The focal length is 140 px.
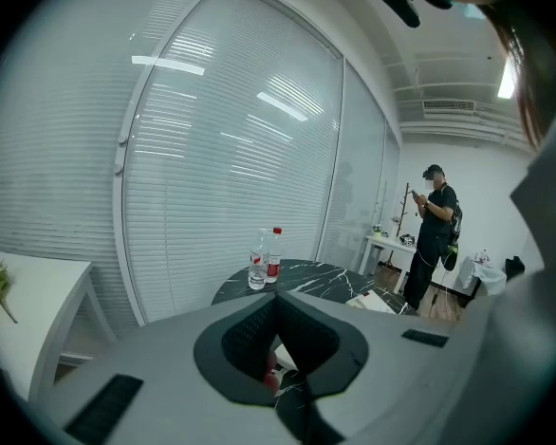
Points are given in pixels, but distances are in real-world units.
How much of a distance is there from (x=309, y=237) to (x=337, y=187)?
417mm

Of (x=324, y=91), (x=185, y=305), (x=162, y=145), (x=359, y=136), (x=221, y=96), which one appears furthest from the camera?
(x=359, y=136)

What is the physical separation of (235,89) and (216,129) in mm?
204

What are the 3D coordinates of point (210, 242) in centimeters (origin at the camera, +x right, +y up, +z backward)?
(-29.2, -8.7, -58.2)

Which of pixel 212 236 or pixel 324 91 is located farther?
pixel 324 91

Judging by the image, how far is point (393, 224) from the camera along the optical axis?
160.1 cm

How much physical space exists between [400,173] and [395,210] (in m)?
0.71

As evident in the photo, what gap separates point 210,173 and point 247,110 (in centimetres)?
31.9

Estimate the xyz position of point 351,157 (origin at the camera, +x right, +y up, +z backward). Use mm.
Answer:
(590, 517, -1014)

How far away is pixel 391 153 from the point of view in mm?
1667

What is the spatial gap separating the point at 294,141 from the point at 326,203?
482mm

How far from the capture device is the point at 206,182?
51.5cm

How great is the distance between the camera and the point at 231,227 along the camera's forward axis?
24.62 inches

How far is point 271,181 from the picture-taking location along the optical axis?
2.246ft

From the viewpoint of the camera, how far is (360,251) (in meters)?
1.59

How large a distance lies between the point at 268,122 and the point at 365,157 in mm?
1069

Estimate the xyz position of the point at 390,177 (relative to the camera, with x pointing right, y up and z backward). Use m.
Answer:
(1.718, 0.677, -1.801)

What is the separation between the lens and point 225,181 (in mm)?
559

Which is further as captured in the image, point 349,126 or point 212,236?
point 349,126

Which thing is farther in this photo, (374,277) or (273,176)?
(374,277)

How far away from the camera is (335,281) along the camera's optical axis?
637 millimetres

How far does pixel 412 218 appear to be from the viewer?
2.05 metres

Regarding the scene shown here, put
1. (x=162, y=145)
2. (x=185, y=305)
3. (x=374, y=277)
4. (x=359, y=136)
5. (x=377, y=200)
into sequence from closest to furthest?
1. (x=162, y=145)
2. (x=185, y=305)
3. (x=359, y=136)
4. (x=377, y=200)
5. (x=374, y=277)
